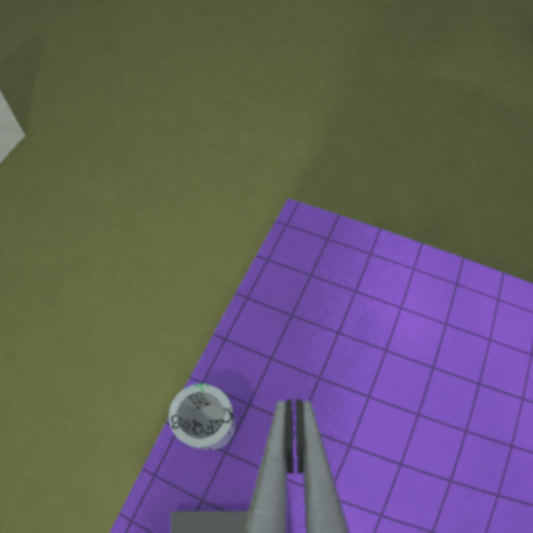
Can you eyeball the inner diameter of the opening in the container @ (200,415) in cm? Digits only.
2.4
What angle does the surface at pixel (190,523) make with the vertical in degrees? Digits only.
90
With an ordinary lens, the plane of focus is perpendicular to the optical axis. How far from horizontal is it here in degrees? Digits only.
31
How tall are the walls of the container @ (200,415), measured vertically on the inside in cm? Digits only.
2.2
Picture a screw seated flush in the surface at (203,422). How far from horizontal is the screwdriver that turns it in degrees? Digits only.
90
